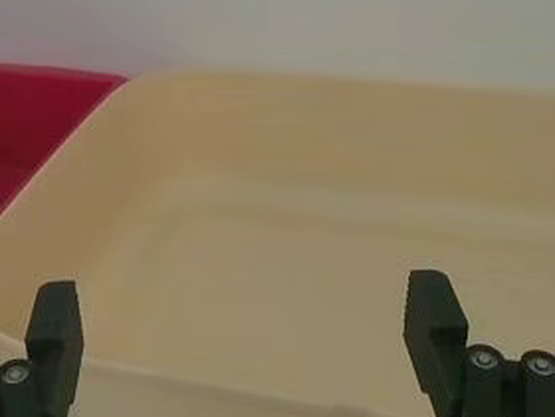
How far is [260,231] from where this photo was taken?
0.447 meters

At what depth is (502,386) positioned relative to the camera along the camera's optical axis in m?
0.151

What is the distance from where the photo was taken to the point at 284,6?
0.440m

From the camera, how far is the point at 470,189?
460mm

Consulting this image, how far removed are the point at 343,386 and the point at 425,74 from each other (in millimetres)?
189

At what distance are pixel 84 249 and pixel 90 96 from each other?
11.0cm

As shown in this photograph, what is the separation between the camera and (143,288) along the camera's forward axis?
400 millimetres

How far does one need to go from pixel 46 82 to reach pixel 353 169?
19.1cm

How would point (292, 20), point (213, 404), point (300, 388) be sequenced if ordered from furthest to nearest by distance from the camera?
1. point (292, 20)
2. point (300, 388)
3. point (213, 404)

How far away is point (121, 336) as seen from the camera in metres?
0.370

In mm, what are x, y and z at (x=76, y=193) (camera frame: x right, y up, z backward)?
(-98, 7, -377)

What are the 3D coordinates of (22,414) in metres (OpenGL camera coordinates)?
(-0.046, -0.037, -0.141)

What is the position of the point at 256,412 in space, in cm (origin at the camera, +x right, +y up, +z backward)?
(-0.6, -5.3, -21.4)

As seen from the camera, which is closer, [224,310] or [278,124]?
[224,310]

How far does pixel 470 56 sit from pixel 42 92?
251 mm

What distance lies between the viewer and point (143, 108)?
1.449 ft

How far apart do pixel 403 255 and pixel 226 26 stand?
16.3cm

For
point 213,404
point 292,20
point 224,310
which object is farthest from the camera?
point 292,20

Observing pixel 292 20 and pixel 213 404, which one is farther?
pixel 292 20

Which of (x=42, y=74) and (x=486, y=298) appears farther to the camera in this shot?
(x=42, y=74)

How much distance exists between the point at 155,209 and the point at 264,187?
67 millimetres

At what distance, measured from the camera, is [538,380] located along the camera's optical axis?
0.150m

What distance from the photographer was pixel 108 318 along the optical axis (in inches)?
14.93
